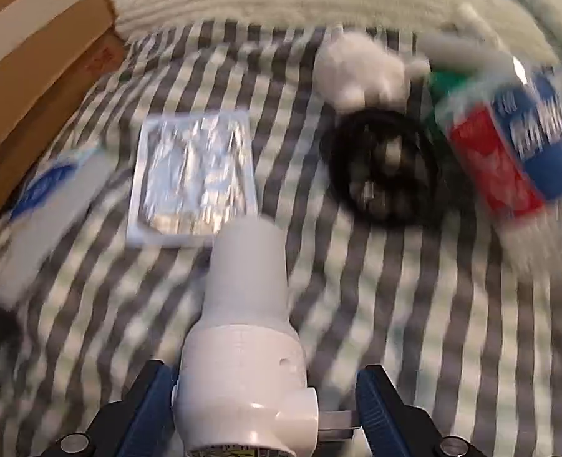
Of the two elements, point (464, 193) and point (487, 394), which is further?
point (464, 193)

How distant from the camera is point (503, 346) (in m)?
0.143

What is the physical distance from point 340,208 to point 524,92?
10.6cm

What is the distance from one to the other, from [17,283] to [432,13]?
11.45 inches

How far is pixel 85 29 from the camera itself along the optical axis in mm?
248

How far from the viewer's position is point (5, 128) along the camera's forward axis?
0.206m

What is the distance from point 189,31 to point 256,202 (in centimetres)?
16.3

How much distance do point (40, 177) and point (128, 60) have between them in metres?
0.154

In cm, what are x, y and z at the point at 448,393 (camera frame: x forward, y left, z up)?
(12.7, -6.5, -6.1)

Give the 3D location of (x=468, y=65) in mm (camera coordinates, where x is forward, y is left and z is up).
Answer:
(191, -109, 97)

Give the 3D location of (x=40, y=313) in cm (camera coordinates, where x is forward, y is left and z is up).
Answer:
(16.8, 12.5, -4.1)

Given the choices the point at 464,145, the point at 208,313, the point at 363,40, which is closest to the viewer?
the point at 208,313

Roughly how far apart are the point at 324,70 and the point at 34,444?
0.259 metres

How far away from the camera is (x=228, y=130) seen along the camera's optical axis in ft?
0.750

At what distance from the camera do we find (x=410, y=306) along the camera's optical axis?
0.161 metres

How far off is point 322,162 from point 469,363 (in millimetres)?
127

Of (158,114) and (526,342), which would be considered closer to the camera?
(526,342)

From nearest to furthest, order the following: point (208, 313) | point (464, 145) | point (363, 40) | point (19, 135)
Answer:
point (208, 313)
point (464, 145)
point (363, 40)
point (19, 135)

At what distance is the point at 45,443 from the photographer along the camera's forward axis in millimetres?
145

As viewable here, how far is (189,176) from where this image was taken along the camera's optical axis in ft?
0.680

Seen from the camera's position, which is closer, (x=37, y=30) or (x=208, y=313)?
(x=208, y=313)

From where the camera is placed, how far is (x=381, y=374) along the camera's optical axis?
0.107 meters

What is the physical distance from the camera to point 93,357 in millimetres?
154
